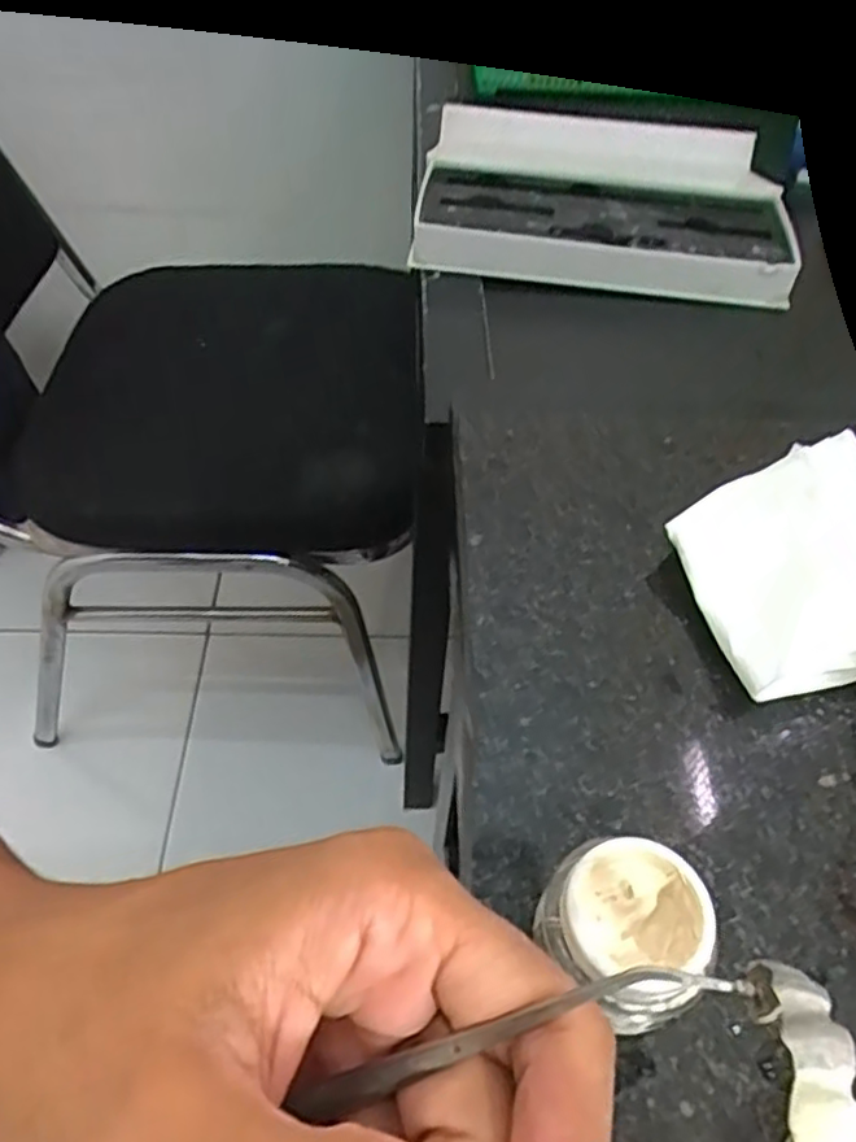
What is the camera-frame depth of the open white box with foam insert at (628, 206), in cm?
47.5
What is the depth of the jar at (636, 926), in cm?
15.4
